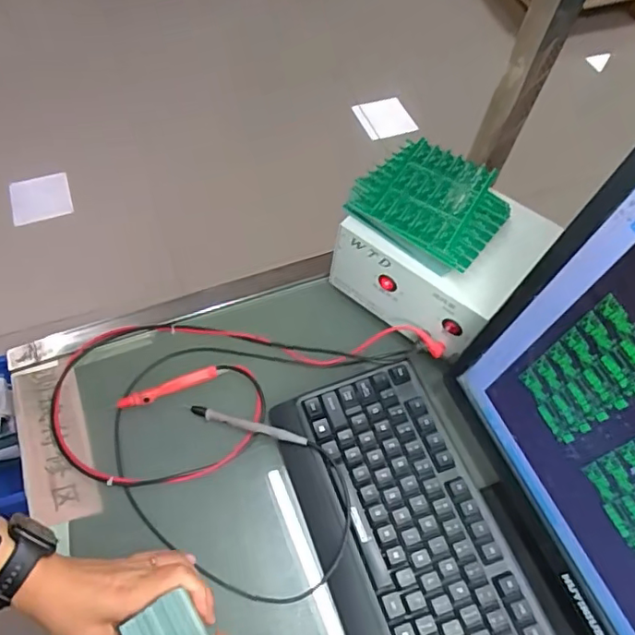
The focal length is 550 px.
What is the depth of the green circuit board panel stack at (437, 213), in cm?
56.8
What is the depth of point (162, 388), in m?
0.598
